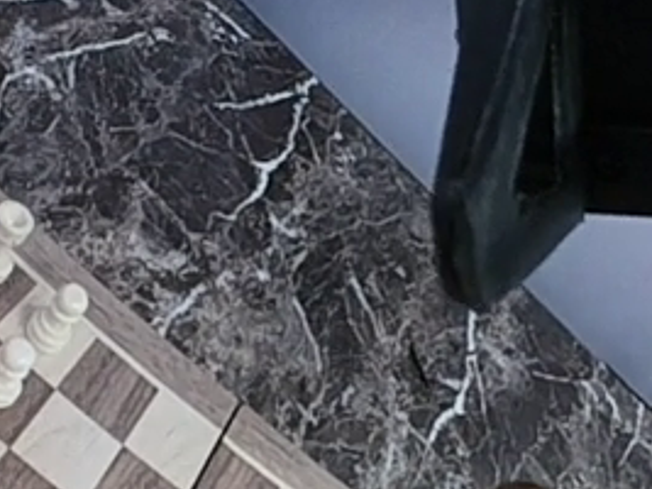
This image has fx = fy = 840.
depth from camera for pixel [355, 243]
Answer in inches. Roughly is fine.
It's 20 in away.
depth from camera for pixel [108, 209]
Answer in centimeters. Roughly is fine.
Its depth is about 38 cm.
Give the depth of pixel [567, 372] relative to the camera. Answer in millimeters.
About 559 mm.
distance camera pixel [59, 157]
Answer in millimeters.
378 mm from the camera.
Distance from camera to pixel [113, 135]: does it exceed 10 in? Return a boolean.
true
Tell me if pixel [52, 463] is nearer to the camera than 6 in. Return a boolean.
false
